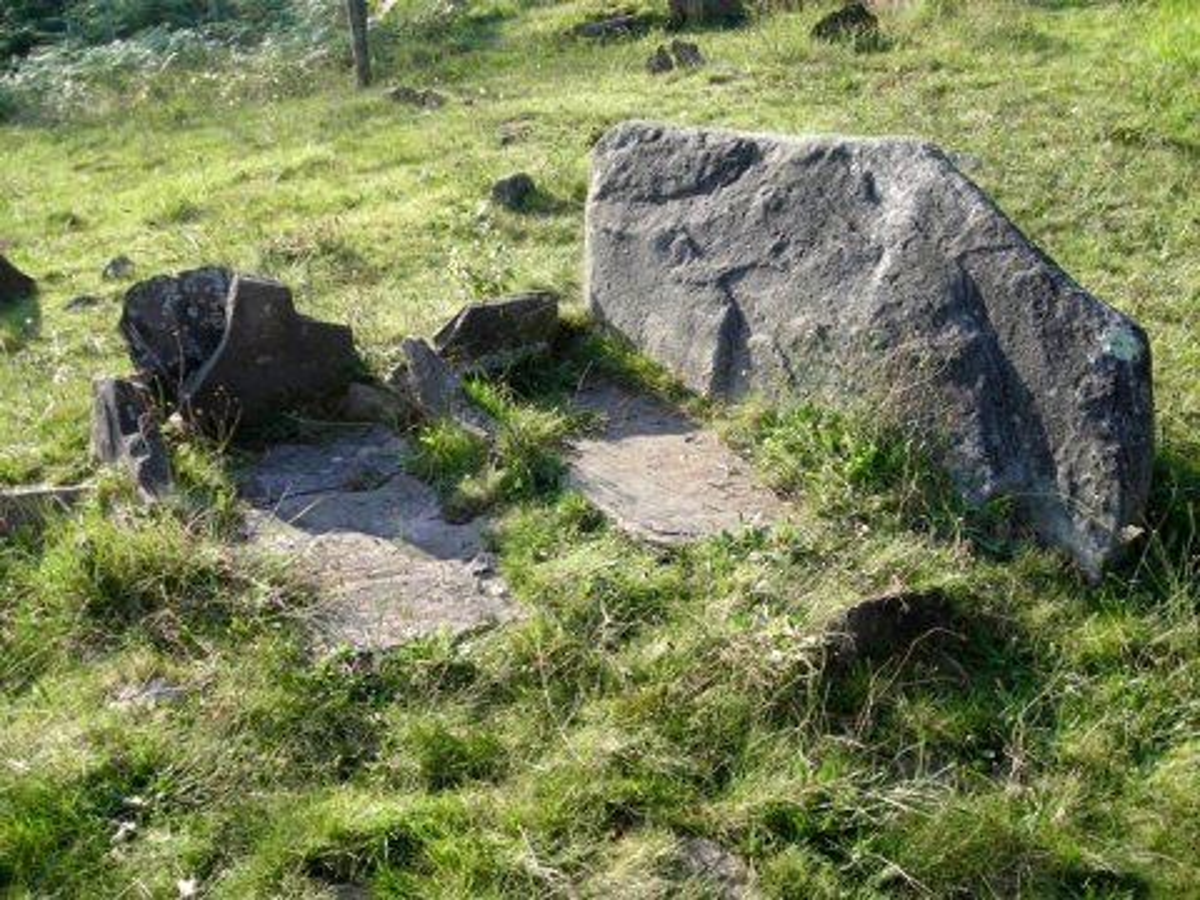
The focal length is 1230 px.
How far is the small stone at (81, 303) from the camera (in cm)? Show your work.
Endpoints: (62, 306), (104, 299)
Physical size ≈ 28.3 cm
Size in pixels = sqrt((104 - 62)^2 + (306 - 299)^2) = 43 px
Distance from the camera = focal length * physical size / size in pixels = 1230 * 28.3 / 43 = 809.5 cm
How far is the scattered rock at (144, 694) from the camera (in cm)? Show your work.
Endpoints: (110, 704), (187, 686)
Physical size ≈ 27.3 cm
Size in pixels = sqrt((187 - 110)^2 + (704 - 686)^2) = 79 px
Distance from the camera = focal length * physical size / size in pixels = 1230 * 27.3 / 79 = 425.1 cm
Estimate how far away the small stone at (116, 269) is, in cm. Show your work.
Endpoints: (102, 268), (134, 268)
Physical size ≈ 22.7 cm
Size in pixels = 134 - 102 = 32 px
Distance from the camera = focal length * physical size / size in pixels = 1230 * 22.7 / 32 = 872.5 cm
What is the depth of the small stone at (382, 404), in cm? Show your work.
Endpoints: (342, 402), (414, 412)
Physical size ≈ 36.0 cm
Size in pixels = sqrt((414 - 342)^2 + (412 - 402)^2) = 73 px
Distance from the camera = focal length * physical size / size in pixels = 1230 * 36.0 / 73 = 606.6 cm
